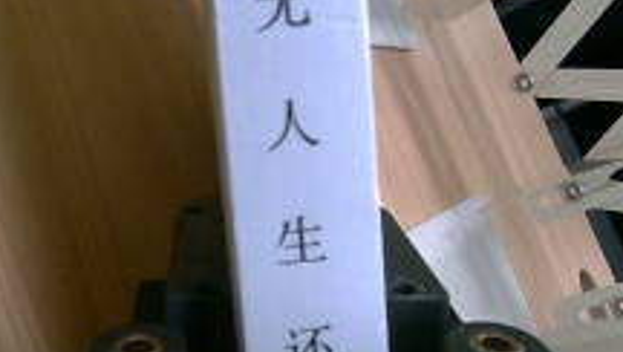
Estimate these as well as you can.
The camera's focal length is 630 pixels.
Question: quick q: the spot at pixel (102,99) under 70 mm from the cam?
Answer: no

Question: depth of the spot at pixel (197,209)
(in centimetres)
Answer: Approximately 11.9 cm.

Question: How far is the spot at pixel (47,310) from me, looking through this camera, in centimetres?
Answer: Roughly 11.9 cm from the viewpoint.

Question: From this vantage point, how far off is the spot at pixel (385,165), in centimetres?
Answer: 26.5 cm, roughly.

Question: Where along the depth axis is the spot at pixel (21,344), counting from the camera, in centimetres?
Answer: 11.2 cm.

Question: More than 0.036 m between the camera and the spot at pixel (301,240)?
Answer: yes

